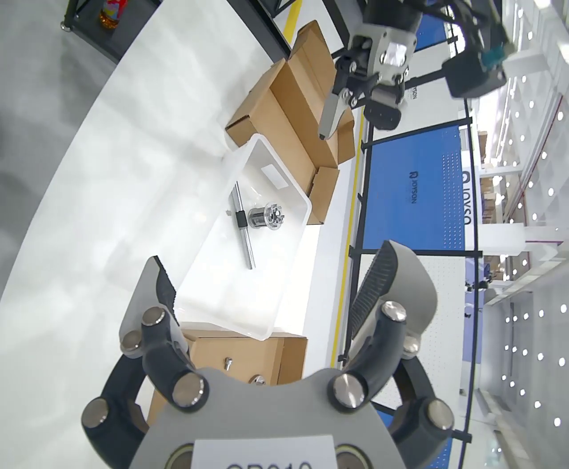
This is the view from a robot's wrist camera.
In terms of distance from the camera, by what margin does the thin metal rod at (242, 229) exceed the point at (109, 95)? A rough figure will do. Reply in plain English.
Approximately 171 millimetres.
Which one's further back, the point at (426, 305) or the round silver hub at (266, 216)? Reply in plain English.
My answer is the round silver hub at (266, 216).
Determine the distance from the round silver hub at (266, 216) to the thin metal rod at (242, 229). A rough figure will do. Reply in plain English.
Around 54 millimetres.
